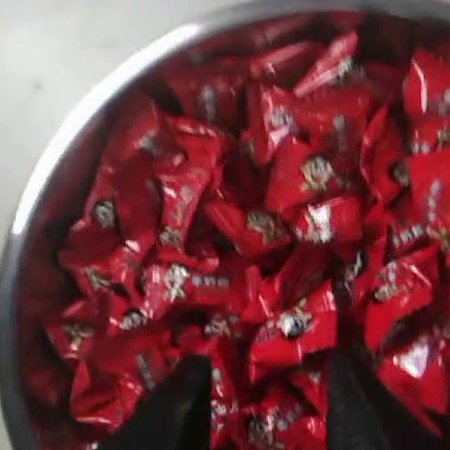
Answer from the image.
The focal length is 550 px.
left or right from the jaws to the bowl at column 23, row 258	Left
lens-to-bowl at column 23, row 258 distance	21.1cm
